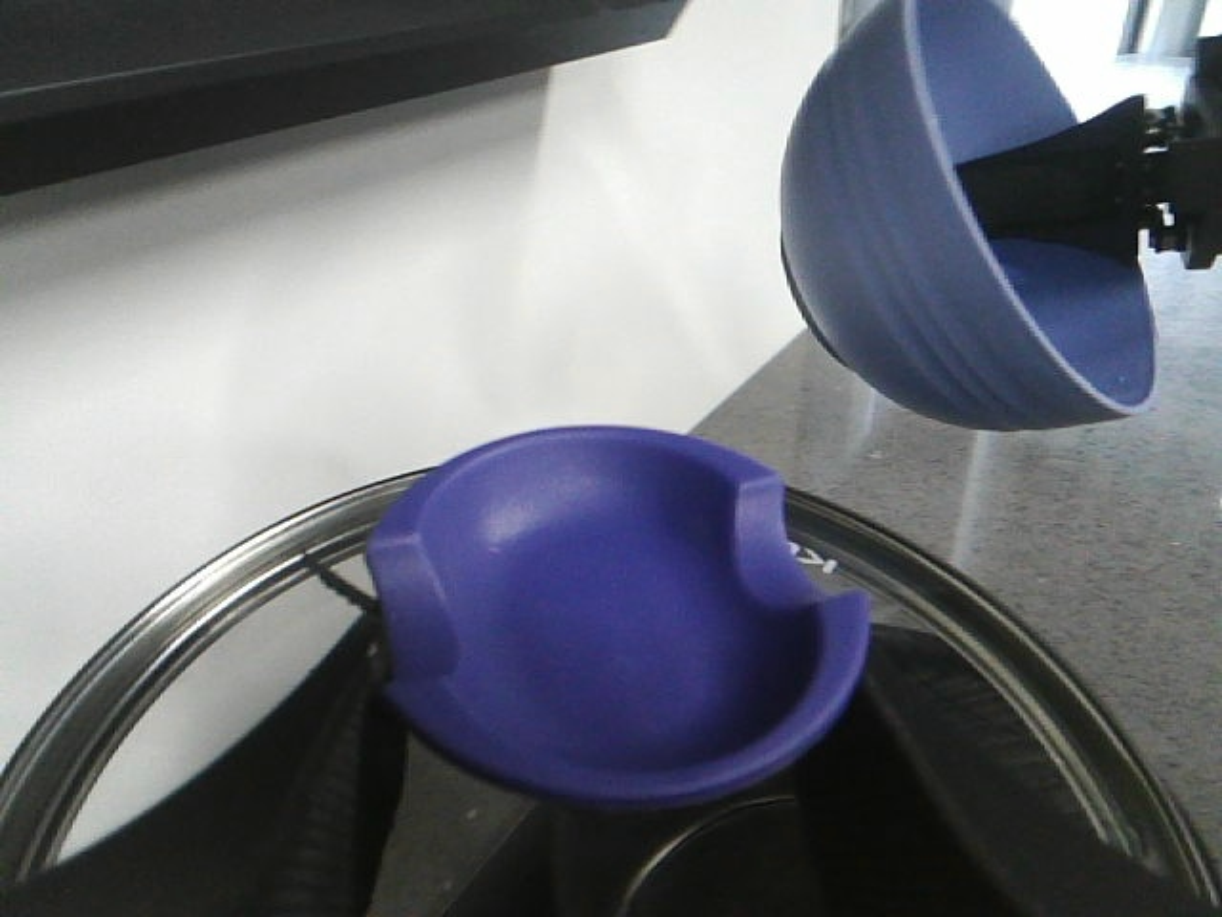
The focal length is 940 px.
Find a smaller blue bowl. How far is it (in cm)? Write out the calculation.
Location: (617, 640)
Edges: (386, 618), (867, 618)
Size in pixels = 867 − 386 = 481 px
True size ≈ 5.2 cm
Depth = focal length × true size / size in pixels = 940 × 5.2 / 481 = 10.2 cm
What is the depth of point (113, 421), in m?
0.313
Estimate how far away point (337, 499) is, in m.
0.179
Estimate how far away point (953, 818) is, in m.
0.074
